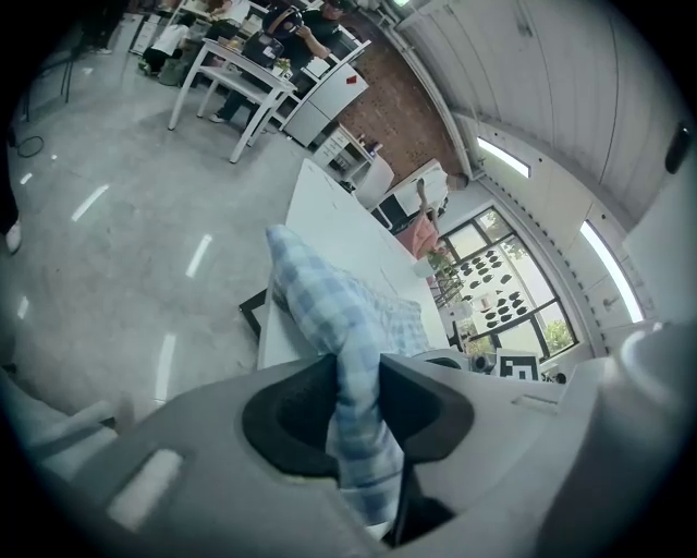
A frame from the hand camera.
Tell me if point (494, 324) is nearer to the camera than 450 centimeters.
Yes
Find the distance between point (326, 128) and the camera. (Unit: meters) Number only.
2.606
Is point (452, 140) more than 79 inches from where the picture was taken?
Yes
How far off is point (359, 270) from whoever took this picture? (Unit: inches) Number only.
12.1
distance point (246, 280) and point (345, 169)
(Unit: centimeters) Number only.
347.3
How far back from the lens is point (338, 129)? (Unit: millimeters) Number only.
2330
